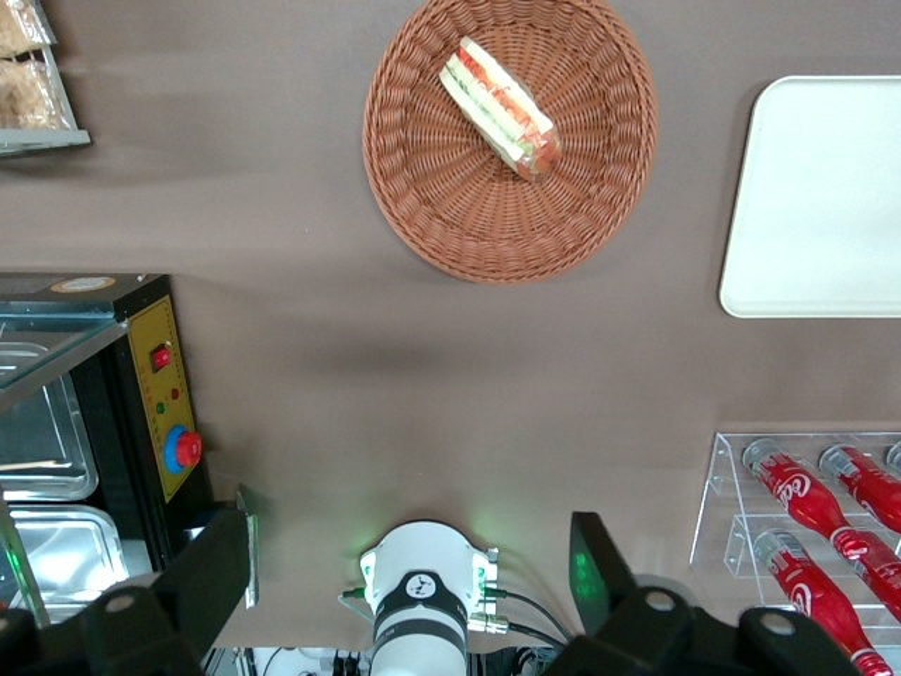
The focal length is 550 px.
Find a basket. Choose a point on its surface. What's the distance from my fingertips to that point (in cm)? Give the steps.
Where the fingertips would meet: at (413, 520), depth ≈ 16.3 cm
Basket: at (489, 226), depth ≈ 61.7 cm
Ahead = object depth − fingertip depth = 61.7 − 16.3 = 45.4 cm
Right of the fingertips ≈ 5.1 cm
Down from the fingertips ≈ -18.7 cm
Distance = √(ahead² + right² + down²) = √(45.4² + 5.1² + (-18.7)²) = 49.4 cm
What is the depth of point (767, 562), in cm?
66.8
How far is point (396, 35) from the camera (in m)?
0.510
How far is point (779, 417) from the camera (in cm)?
72.7
